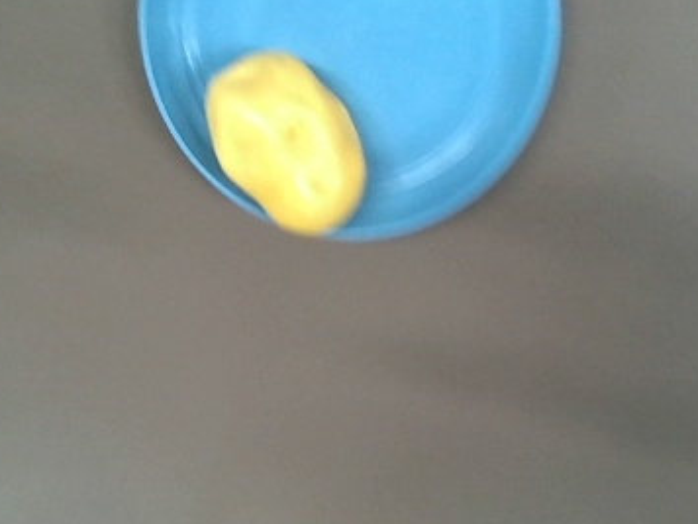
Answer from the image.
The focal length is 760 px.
- object length the potato at pixel (287, 140): 91 millimeters
- the potato at pixel (287, 140) range from camera: 352 millimeters
- the blue plate at pixel (434, 4) depth value: 366 millimeters
- the potato at pixel (287, 140) width, estimated: 64 millimeters
